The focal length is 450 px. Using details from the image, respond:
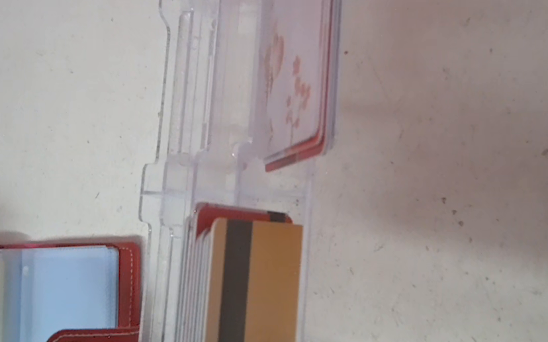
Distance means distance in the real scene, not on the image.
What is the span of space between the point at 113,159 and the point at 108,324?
0.282 ft

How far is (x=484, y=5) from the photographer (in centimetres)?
20.7

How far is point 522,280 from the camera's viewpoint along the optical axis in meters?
0.191

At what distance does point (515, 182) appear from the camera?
7.72 inches

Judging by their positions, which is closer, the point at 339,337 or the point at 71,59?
the point at 339,337

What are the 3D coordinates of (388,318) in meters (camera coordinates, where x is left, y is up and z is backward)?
(-0.049, -0.061, -0.203)

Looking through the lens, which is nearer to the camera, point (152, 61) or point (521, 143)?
point (521, 143)

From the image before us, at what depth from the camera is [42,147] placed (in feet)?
0.873

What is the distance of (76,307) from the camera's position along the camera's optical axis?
0.241 metres

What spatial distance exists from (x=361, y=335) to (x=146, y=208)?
12.6cm

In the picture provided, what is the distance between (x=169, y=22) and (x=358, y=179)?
0.136m

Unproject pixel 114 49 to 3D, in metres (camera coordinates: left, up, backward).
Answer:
(0.098, 0.069, -0.259)

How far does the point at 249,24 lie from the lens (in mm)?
237

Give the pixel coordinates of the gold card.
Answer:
(257, 317)

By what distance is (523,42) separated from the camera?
20.2 cm

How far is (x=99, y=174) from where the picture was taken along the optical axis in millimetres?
252

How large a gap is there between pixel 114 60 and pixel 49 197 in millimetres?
88

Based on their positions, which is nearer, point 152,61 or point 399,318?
point 399,318
